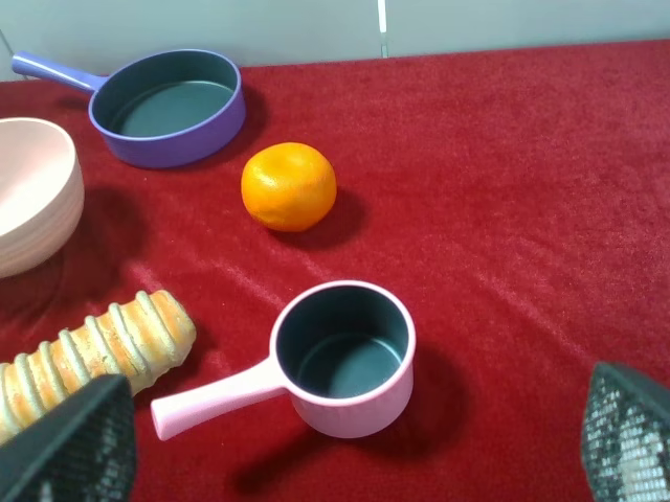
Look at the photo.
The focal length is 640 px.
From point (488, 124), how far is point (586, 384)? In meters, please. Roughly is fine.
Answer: 0.26 meters.
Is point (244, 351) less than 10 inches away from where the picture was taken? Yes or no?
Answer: No.
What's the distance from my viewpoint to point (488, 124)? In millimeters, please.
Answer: 572 millimeters.
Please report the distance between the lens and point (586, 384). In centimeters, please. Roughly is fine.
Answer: 40 centimeters.
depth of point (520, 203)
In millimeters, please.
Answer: 505 millimeters.
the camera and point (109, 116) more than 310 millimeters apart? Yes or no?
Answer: Yes.
